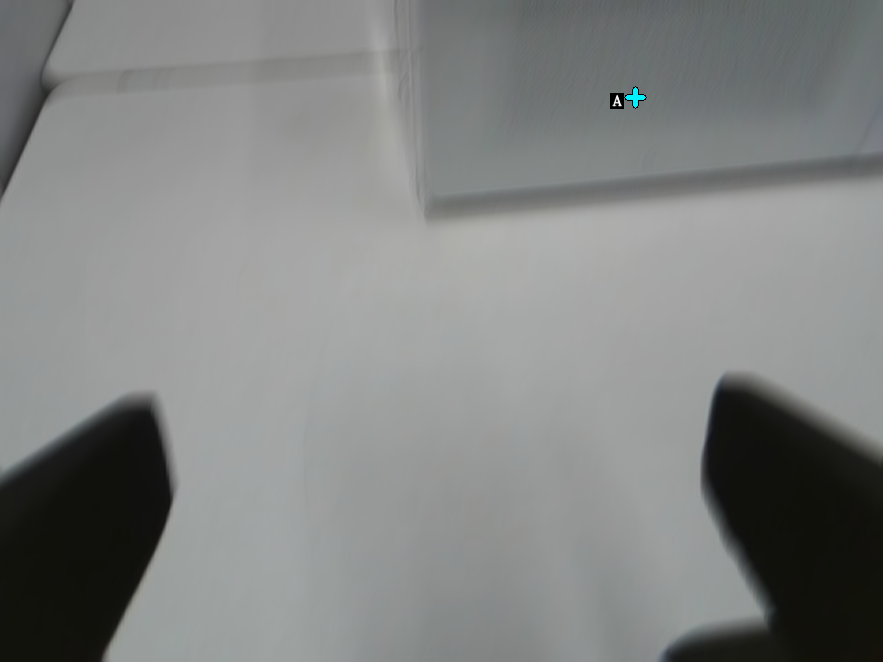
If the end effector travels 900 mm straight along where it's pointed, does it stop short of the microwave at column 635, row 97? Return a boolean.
False
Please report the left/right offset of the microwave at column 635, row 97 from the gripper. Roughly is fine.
143 mm right.
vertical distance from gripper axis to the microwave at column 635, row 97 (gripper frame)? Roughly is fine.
36 mm up.
